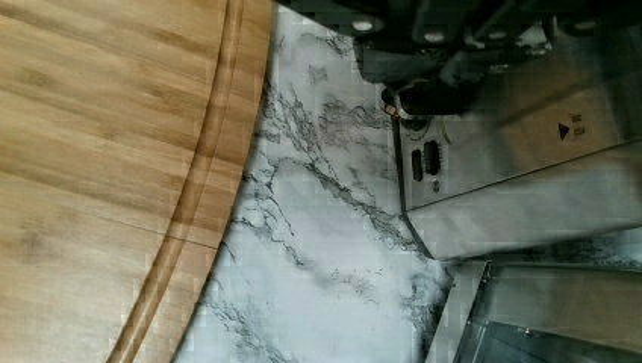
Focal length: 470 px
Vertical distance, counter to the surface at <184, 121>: 0.017m
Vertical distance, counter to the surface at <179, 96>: 0.018m
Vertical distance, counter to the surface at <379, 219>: 0.000m
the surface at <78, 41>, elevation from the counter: 0.018m
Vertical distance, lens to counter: 0.257m
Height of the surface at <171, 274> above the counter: 0.017m
